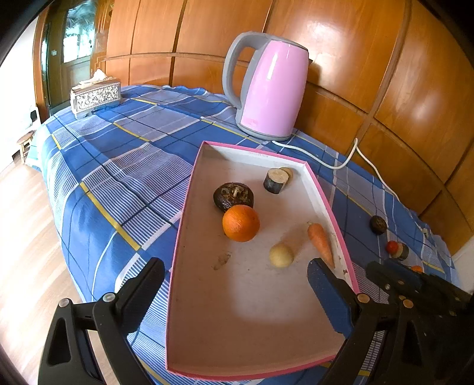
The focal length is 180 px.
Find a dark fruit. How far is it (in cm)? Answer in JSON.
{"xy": [233, 195], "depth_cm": 20.9}
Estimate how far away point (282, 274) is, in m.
0.179
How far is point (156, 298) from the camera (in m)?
0.142
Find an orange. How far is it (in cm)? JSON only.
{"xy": [240, 223], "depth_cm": 17.3}
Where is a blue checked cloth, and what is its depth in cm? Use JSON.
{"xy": [124, 165], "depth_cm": 24.3}
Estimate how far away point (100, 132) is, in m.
0.306
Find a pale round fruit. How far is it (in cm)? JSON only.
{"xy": [281, 255], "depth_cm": 17.5}
